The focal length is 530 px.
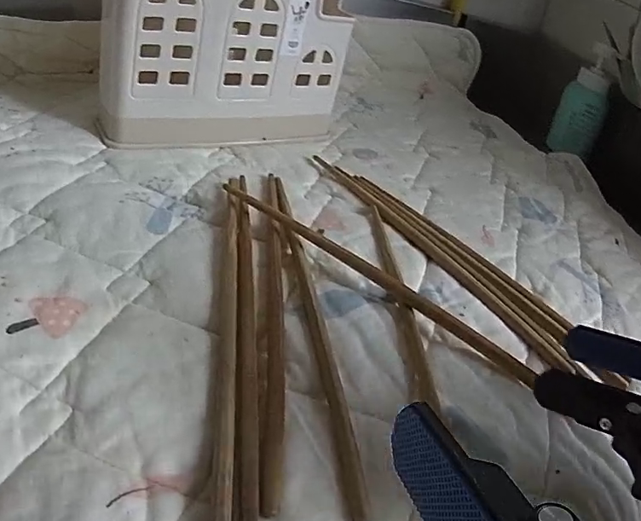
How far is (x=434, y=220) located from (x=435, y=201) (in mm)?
33

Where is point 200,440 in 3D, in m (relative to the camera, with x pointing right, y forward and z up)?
(-0.043, 0.186, -0.068)

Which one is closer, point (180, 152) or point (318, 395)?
point (318, 395)

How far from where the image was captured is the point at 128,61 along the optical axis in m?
0.315

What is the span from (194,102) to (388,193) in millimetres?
152

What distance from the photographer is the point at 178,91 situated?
34.5 cm

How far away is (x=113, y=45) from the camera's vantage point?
30.9cm

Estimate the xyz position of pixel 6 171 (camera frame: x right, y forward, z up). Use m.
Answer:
(-0.196, 0.286, 0.058)

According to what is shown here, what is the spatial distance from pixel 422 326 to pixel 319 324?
0.063m

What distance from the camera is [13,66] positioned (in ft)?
1.302

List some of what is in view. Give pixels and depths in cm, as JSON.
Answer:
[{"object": "cream utensil holder", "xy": [222, 46], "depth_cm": 33.8}, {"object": "bottle", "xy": [575, 108], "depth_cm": 60.5}]

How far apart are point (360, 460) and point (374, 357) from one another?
0.192ft

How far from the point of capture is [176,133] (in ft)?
1.188

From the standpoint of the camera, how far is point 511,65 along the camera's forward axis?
70.7 centimetres

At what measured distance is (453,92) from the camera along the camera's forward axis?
663 mm

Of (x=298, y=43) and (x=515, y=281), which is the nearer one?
(x=515, y=281)

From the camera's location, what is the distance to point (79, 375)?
190mm

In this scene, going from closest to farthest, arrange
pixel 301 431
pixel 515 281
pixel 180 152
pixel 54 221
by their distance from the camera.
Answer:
pixel 301 431 → pixel 54 221 → pixel 515 281 → pixel 180 152
